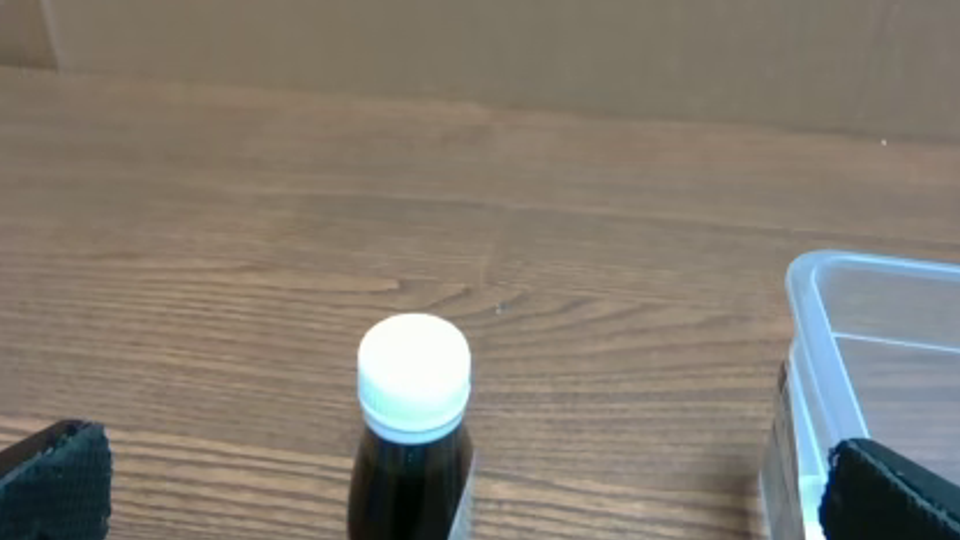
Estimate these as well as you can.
**In this frame, does nudging the gripper right put more distance between it and the dark bottle at <411, 465>? True or false?**
True

**If I jog the gripper right, will it be heading away from the white ribbed cap at <411, 349>? True or false?**
True

**When the dark bottle at <411, 465> is moved to the white ribbed cap at <411, 349>, is the motion up or down in the image?**
Up

